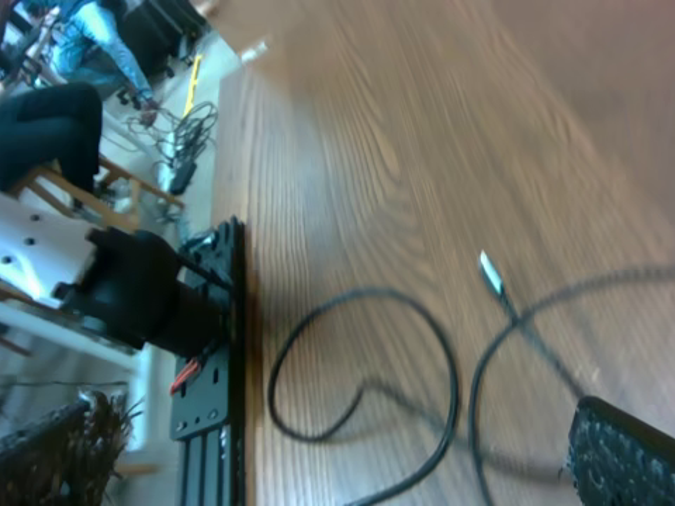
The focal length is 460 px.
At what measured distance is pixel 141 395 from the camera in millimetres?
1765

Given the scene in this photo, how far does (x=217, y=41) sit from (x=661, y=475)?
388.4cm

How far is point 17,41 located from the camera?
2.061 m

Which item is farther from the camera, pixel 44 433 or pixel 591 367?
pixel 591 367

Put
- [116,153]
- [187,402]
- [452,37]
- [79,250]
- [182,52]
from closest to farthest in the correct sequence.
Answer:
[79,250]
[187,402]
[452,37]
[116,153]
[182,52]

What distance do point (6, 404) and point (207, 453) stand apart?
2.411 meters

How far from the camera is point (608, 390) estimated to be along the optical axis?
276 mm

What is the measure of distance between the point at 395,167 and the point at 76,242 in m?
0.299

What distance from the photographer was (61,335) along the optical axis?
176.8 cm

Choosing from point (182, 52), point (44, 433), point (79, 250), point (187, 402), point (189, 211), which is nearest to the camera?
point (44, 433)

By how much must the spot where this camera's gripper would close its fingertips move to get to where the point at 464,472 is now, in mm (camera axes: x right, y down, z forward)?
(81, 110, 202)

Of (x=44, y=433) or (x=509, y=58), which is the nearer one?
(x=44, y=433)

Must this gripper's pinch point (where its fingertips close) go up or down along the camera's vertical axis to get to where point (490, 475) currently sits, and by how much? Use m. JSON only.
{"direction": "down", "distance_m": 0.108}

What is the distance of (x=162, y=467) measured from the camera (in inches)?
60.48

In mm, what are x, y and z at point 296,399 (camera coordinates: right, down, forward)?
(-36, 127, 397)

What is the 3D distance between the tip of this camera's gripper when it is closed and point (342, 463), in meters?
0.279

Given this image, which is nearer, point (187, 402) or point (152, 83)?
point (187, 402)

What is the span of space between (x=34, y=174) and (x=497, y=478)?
77.70 inches

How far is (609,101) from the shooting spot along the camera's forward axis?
37.9 cm

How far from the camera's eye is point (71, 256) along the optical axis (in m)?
0.336

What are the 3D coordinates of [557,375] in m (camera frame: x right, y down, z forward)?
(0.145, 0.081, 0.295)

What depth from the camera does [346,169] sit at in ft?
1.698

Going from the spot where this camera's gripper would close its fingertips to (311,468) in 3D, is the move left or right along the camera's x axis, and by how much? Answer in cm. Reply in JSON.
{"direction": "left", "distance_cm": 2.3}

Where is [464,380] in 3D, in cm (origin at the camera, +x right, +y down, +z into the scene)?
(9.2, 9.2, 32.7)

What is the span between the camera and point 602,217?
0.332 m

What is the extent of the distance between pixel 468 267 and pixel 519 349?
8.0 centimetres

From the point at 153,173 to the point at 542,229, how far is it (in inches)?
112.00
